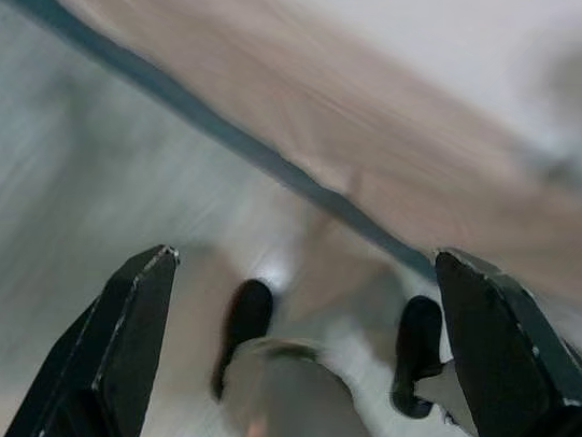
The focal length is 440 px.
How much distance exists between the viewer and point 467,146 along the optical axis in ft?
0.803

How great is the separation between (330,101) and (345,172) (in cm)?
8.7

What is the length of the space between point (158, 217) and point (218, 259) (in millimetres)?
113

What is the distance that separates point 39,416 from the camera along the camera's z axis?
62 mm

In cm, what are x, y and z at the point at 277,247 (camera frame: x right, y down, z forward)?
(-2.3, 4.4, 69.1)

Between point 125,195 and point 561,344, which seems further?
point 125,195

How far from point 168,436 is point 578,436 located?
0.686 metres

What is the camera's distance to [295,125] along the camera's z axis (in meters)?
0.338

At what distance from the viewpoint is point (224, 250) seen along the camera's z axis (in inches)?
26.91

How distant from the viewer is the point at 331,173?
37.6 centimetres

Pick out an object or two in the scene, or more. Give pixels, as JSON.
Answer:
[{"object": "floor", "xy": [27, 197]}]

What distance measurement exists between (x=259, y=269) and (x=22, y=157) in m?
0.400

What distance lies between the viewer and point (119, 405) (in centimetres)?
7.3

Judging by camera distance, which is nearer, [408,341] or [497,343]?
[497,343]

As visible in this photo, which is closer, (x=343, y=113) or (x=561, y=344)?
(x=561, y=344)

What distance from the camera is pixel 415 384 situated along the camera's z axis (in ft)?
2.171

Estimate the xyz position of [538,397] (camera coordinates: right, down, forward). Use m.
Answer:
(0.039, 0.028, 0.070)

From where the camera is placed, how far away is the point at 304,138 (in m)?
0.346
